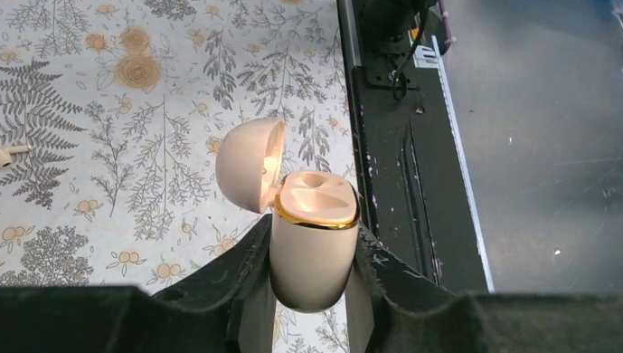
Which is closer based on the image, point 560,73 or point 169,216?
point 169,216

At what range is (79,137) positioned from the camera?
0.377 metres

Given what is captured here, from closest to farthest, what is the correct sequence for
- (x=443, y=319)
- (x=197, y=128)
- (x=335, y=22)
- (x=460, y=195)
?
1. (x=443, y=319)
2. (x=197, y=128)
3. (x=460, y=195)
4. (x=335, y=22)

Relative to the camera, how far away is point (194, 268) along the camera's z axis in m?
0.360

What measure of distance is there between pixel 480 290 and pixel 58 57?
1.668 ft

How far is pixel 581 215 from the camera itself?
488 mm

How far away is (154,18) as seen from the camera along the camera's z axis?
0.443 m

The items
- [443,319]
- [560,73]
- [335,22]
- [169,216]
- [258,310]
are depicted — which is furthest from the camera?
[560,73]

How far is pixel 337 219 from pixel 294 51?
0.414m

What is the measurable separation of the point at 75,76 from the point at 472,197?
455mm

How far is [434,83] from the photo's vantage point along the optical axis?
0.504 meters

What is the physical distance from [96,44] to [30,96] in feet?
0.277

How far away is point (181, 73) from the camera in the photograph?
0.427 metres

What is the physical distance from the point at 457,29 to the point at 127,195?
48.6 cm

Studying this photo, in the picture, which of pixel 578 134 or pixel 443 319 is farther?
pixel 578 134

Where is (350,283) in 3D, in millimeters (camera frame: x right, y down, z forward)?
(11, 30, 109)

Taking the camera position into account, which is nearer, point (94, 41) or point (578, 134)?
point (94, 41)

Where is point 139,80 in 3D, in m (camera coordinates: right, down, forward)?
(-0.182, -0.102, 0.413)

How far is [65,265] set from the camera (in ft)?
1.104

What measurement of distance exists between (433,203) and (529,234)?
0.129m

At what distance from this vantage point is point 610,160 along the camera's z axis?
1.757 ft

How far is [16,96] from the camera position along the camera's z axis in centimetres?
37.7

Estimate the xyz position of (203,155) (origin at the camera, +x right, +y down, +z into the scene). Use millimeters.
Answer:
(-110, -22, 400)
